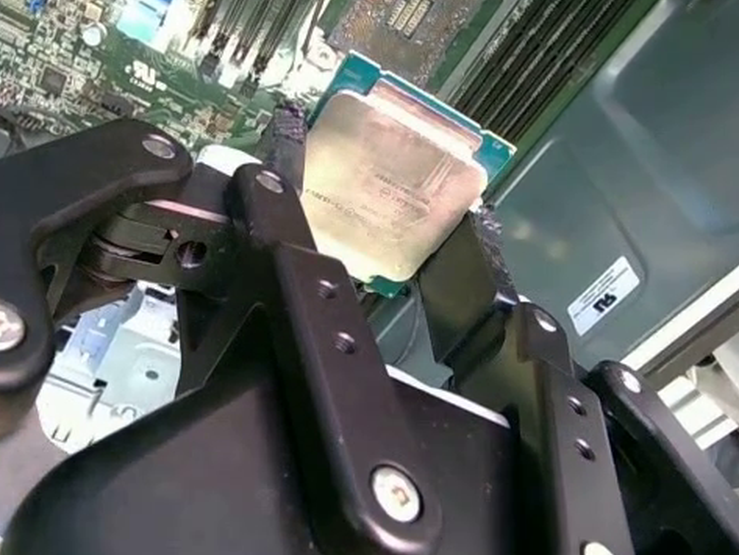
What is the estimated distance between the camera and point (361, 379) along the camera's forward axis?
0.248 feet

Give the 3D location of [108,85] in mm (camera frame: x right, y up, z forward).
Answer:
(-126, 93, 287)

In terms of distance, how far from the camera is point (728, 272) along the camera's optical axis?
0.177 metres

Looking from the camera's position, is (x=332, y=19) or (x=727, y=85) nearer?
(x=727, y=85)

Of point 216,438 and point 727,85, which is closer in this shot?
point 216,438

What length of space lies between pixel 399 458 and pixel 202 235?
5.5 centimetres

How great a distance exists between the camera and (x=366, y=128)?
0.137m

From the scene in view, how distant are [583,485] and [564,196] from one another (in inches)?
8.39

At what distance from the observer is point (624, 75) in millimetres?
278

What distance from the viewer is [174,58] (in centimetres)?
28.0

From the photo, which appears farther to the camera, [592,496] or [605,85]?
[605,85]

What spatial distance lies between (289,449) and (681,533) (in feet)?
0.212

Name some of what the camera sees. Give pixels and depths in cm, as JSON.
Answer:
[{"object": "cpu", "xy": [399, 169], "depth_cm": 14.2}]

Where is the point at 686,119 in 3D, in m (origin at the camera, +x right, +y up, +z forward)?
(0.117, 0.058, 0.232)

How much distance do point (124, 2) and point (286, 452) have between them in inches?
10.21

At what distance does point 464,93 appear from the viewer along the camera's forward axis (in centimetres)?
29.4

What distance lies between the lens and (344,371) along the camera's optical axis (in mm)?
75

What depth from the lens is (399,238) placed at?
0.151 metres
